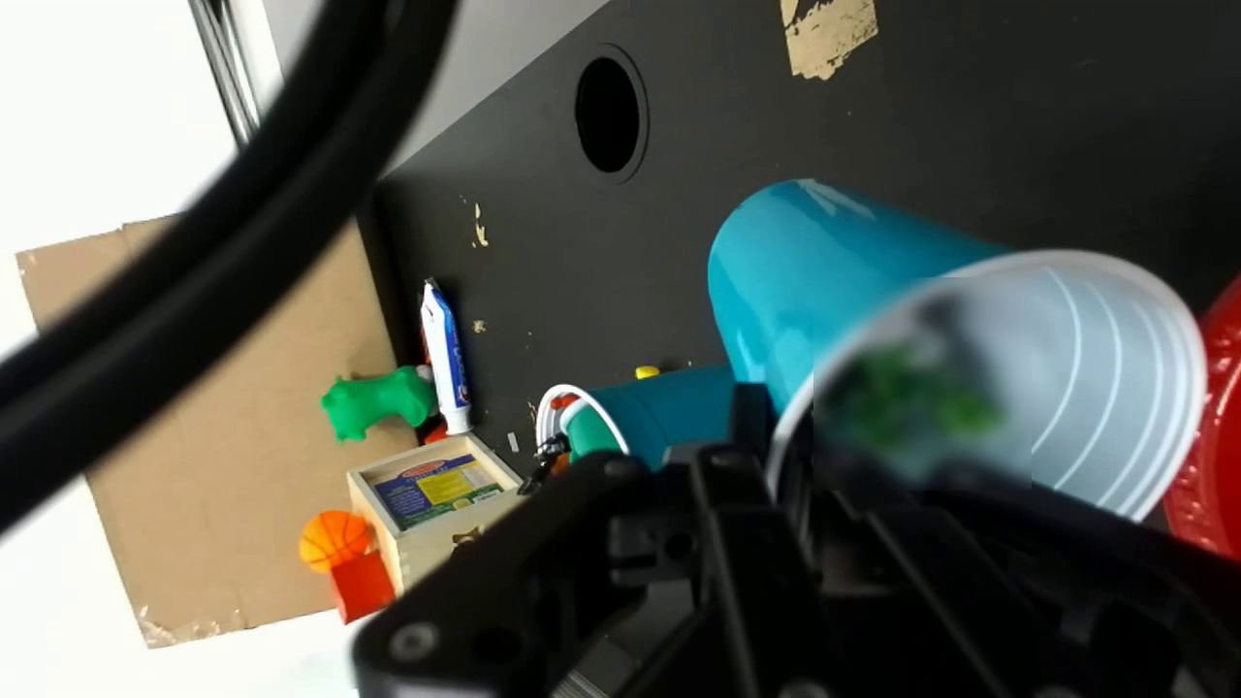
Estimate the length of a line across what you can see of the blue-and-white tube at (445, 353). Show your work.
True span ≈ 17.3 cm
Edge pixels: (429, 279), (462, 432)
Span in pixels = sqrt((462 - 429)^2 + (432 - 279)^2) = 157 px
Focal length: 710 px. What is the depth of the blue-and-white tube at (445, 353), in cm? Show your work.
Distance = focal length * true span / span in pixels = 710 * 17.3 / 157 = 78.2 cm
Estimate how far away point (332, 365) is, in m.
0.843
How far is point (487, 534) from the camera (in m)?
0.106
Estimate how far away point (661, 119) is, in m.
0.426
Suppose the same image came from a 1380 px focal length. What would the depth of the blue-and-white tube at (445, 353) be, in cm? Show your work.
Distance = focal length * true span / span in pixels = 1380 * 17.3 / 157 = 152.1 cm
